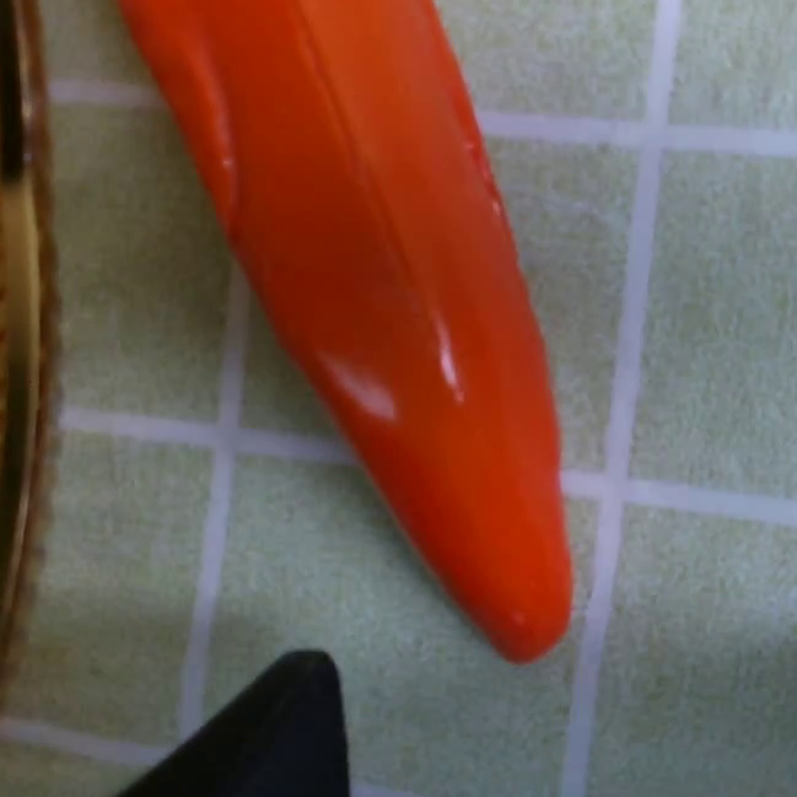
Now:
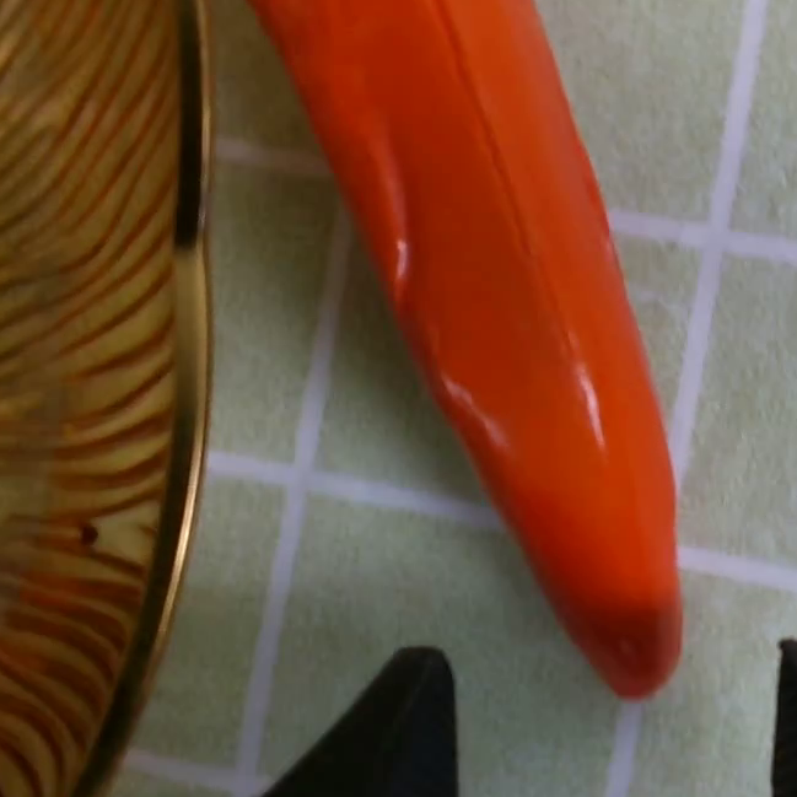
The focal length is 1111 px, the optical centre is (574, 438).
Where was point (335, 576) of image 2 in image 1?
[274, 541]
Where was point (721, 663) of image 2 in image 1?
[694, 609]
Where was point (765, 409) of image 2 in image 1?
[723, 321]
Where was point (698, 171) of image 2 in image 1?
[628, 60]
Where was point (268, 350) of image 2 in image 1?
[185, 303]
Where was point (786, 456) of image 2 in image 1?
[750, 371]
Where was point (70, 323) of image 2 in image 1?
out of view
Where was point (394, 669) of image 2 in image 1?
on the gripper
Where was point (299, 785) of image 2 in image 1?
on the gripper
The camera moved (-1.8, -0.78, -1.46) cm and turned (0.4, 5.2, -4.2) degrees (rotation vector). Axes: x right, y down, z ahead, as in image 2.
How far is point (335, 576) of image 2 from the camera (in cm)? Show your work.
Match in image 1: (274, 541)
Lens distortion: small
Without the rotation = (274, 541) rotated by (-0.4, -5.2, 4.2) degrees = (155, 525)
Disparity in x = 155 − 335 = -180 px
Pixels from centre = 155 − 574 = -419 px
Depth = (focal length × move right − pixels from centre × move ahead) ÷ disparity = (1111 × (-1.8) − (-419) × (-1.46)) ÷ (-180) = (-1999.8 − 611.74) ÷ (-180) = -2611.54 ÷ (-180) = 14.5 cm
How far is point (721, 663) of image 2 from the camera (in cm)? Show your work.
Match in image 1: (694, 609)
Lens distortion: small
Without the rotation = (694, 609) rotated by (-0.4, -5.2, 4.2) degrees = (580, 621)
Disparity in x = 580 − 721 = -141 px
Pixels from centre = 580 − 574 = 6 px
Depth = (focal length × move right − pixels from centre × move ahead) ÷ disparity = (1111 × (-1.8) − 6 × (-1.46)) ÷ (-141) = (-1999.8 − (-8.76)) ÷ (-141) = -1991.04 ÷ (-141) = 14.1 cm
